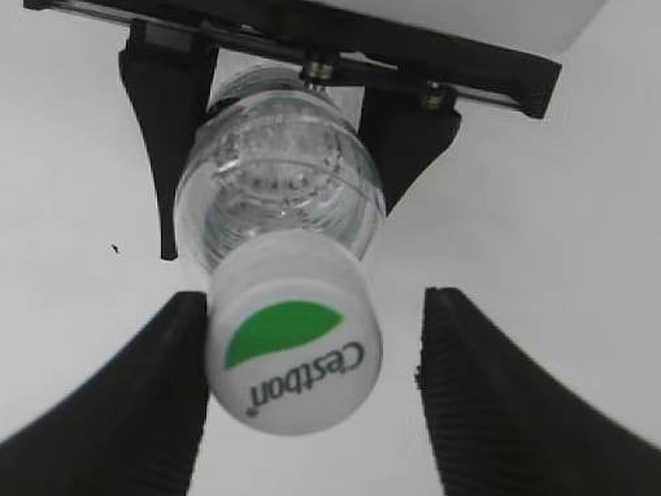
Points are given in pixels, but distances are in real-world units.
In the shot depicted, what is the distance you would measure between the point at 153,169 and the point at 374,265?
0.443 feet

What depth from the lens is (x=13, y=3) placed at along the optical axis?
0.797 ft

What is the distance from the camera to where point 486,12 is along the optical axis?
112 mm

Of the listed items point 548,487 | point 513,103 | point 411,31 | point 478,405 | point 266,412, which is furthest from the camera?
point 513,103

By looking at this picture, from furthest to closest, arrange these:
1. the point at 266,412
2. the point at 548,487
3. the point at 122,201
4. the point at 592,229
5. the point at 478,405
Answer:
the point at 592,229 > the point at 122,201 > the point at 266,412 > the point at 478,405 > the point at 548,487

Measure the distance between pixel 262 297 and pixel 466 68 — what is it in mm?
115

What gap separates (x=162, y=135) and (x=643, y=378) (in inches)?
10.96

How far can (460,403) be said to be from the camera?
99 mm

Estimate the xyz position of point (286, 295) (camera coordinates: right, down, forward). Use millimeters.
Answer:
(-7, 8, 106)

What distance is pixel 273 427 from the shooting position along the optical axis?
0.373 feet

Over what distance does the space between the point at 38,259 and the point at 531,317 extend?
22.9cm

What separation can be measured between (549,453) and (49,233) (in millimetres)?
247

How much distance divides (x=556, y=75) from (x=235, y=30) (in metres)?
0.101

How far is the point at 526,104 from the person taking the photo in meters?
0.204

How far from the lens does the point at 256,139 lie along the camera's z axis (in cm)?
15.5

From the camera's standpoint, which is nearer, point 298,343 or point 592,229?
point 298,343

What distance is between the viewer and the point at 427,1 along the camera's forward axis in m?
0.111

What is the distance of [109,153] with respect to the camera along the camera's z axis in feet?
0.869

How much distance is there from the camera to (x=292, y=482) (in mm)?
323

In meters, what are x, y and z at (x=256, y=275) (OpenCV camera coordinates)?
(-0.013, 0.005, 0.109)

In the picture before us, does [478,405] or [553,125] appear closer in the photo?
[478,405]

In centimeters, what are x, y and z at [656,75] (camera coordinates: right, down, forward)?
(15.0, -7.9, 29.2)
